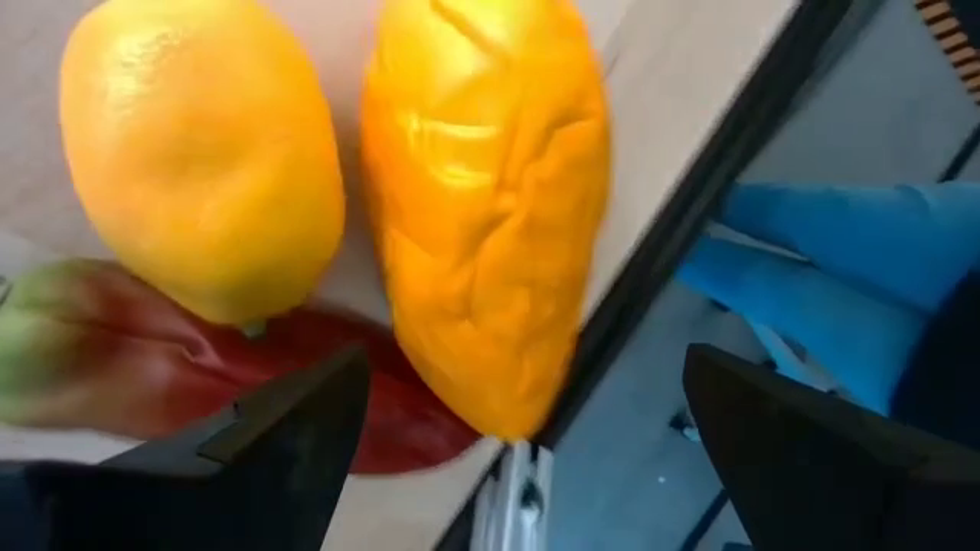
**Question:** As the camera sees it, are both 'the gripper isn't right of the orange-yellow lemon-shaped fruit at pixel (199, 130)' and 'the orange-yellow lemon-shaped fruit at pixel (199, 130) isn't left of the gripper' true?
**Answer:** no

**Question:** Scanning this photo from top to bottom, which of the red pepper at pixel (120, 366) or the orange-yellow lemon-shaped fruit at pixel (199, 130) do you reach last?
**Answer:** the red pepper

